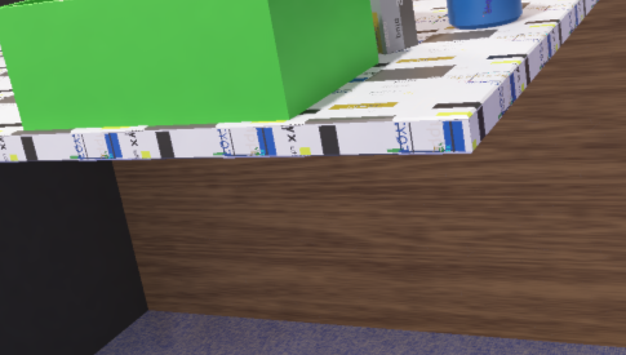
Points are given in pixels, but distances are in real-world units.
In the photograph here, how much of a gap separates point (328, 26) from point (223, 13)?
4.47 inches

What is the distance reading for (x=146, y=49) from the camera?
29.74 inches

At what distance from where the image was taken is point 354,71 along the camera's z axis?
2.720 ft

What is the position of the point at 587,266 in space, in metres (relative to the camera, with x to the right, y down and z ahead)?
(0.541, 0.175, 1.709)

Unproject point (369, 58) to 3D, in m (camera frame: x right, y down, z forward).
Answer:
(0.057, -0.118, 0.861)

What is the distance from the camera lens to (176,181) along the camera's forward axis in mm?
2086

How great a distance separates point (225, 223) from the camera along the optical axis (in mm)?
2067

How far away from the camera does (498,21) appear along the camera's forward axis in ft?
3.131

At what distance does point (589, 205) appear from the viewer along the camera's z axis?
1664mm

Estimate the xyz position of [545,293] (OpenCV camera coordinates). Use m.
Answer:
(0.473, 0.236, 1.770)

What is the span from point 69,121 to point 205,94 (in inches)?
6.40

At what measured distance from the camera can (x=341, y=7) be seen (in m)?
0.804

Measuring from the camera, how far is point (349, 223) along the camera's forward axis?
1916 millimetres

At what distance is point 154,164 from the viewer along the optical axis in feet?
6.881
